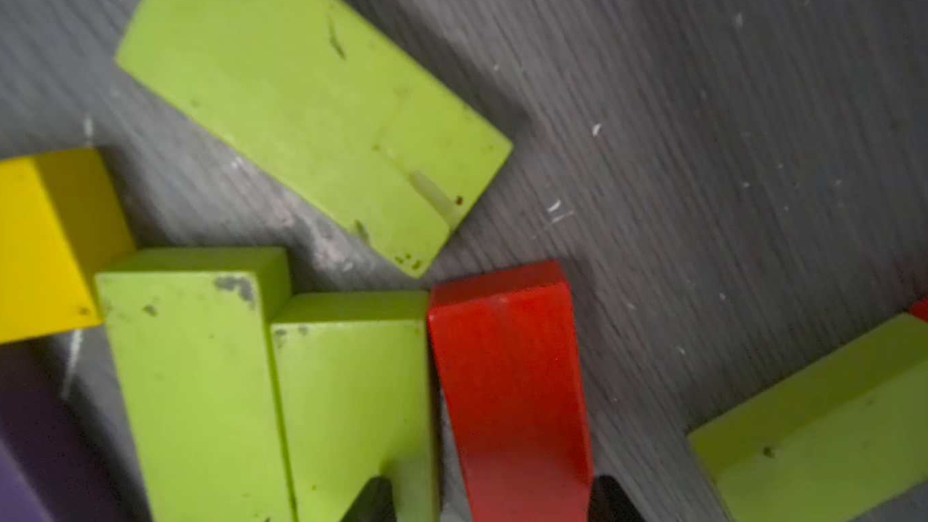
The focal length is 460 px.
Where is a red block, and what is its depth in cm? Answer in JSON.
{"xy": [503, 329], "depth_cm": 8.9}
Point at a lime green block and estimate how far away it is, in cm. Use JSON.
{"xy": [878, 417], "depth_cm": 9.8}
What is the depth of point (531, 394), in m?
0.093
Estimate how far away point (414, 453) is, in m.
0.095
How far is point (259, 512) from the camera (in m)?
0.097
